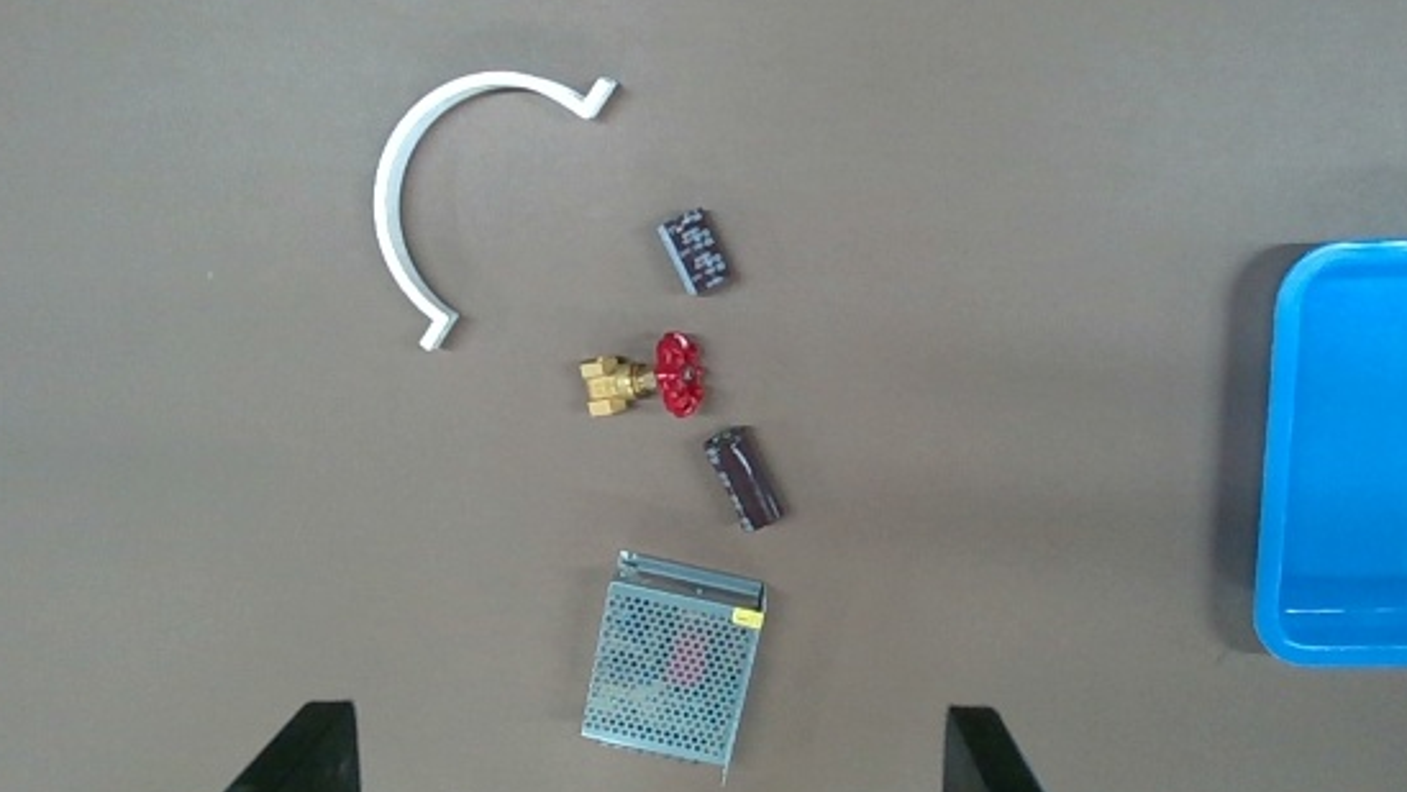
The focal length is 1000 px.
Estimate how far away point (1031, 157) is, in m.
0.601
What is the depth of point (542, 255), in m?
0.627
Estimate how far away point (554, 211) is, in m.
0.622
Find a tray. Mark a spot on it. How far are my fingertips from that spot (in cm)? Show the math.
Where the fingertips would meet: at (650, 760), depth ≈ 16.4 cm
Tray: at (1395, 475), depth ≈ 62.1 cm
Ahead = object depth - fingertip depth = 62.1 - 16.4 = 45.7 cm
Right of the fingertips ≈ 44.1 cm
Down from the fingertips ≈ -0.5 cm
Distance = √(ahead² + right² + down²) = √(45.7² + 44.1² + (-0.5)²) = 63.5 cm
